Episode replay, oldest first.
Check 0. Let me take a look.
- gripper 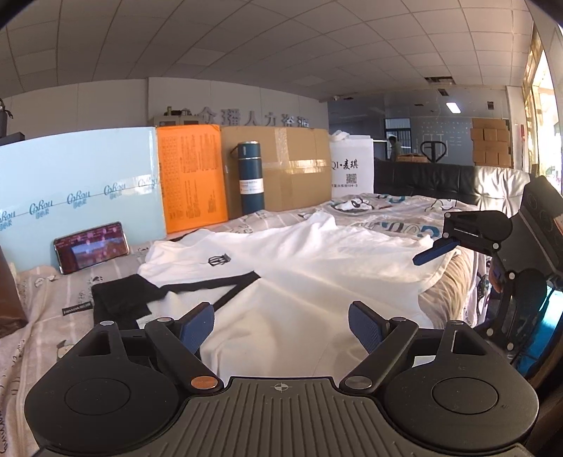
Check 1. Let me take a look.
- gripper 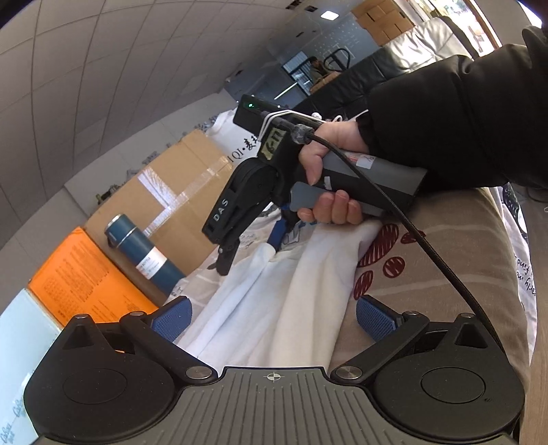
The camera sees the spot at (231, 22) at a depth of 275 cm.
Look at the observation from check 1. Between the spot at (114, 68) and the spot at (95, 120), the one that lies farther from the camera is the spot at (95, 120).
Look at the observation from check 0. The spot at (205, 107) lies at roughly 401 cm from the camera.
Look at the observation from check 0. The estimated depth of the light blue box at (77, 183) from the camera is 39 cm.
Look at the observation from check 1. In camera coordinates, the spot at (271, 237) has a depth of 32 cm.
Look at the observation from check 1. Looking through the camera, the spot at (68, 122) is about 198 cm away.
